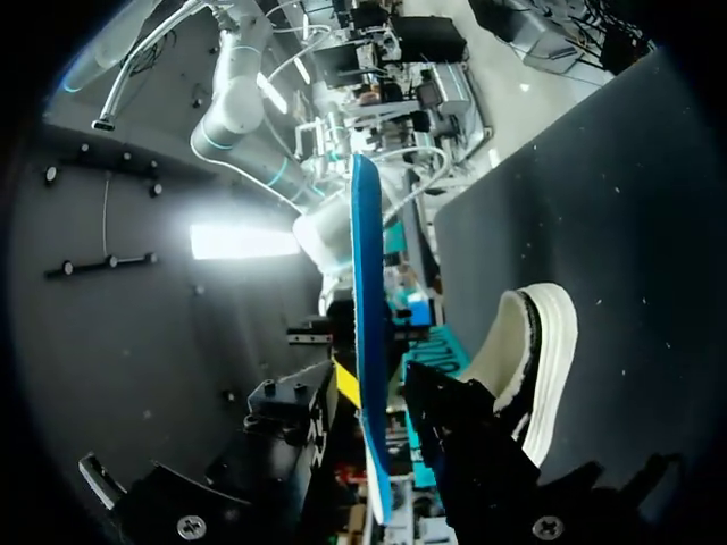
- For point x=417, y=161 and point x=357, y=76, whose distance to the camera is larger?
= point x=417, y=161
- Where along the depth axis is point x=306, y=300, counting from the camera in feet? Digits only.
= 16.1
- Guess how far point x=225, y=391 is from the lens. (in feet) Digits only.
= 8.1
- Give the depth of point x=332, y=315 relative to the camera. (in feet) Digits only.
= 0.8
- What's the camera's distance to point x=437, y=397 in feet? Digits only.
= 0.3
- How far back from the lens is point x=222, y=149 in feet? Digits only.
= 1.3
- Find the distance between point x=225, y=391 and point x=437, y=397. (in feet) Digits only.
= 11.0
